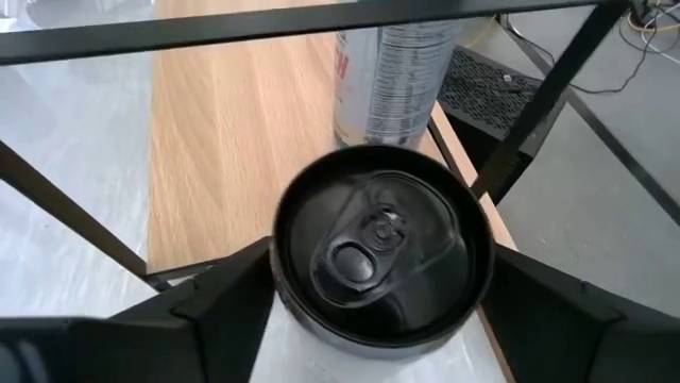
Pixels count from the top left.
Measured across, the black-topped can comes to 0.05 meters.
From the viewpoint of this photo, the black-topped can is 0.09 meters away.
